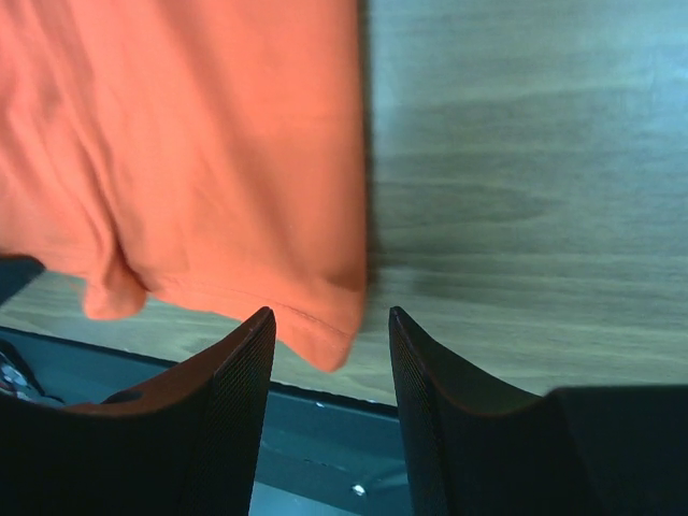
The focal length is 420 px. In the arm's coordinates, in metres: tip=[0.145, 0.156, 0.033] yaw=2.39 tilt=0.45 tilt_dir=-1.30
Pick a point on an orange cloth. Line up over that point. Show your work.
Orange cloth: at (183, 137)
Going straight down, the gripper lands at: (347, 288)
Gap right in the picture ≈ -0.064 m
Gap up in the picture ≈ 0.051 m
Picture right, in the arm's axes = (cos(yaw), sin(yaw)) = (cos(2.39), sin(2.39)) = (-0.731, 0.683)
Picture up, in the arm's axes = (-sin(yaw), cos(yaw)) = (-0.683, -0.731)
Move = gap right · picture right + gap up · picture up = -0.064 · (-0.731, 0.683) + 0.051 · (-0.683, -0.731) = (0.012, -0.081) m
Goal = tip + move = (0.145, 0.156) + (0.012, -0.081) = (0.157, 0.075) m
Length of the move = √(0.012² + (-0.081)²) = 0.082 m
Lined up to begin with (within 0.02 m)? 0.082 ≥ 0.02, so no
